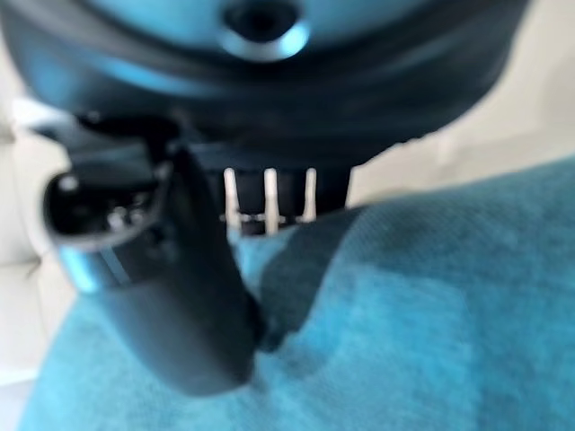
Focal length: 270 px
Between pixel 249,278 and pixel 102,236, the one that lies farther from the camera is pixel 249,278.
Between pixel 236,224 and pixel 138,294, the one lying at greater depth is pixel 236,224.
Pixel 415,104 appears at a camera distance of 5.4 centimeters.
